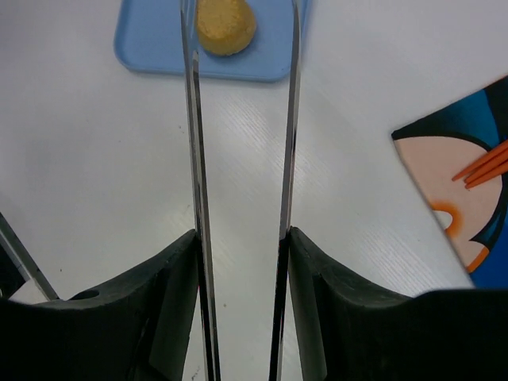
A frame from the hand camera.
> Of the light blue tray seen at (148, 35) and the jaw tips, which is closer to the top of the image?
the light blue tray seen at (148, 35)
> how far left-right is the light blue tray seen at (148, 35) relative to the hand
left by 11.9 cm
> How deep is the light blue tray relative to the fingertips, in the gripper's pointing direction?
approx. 29.8 cm
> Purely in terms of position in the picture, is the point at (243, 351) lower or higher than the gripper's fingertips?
lower
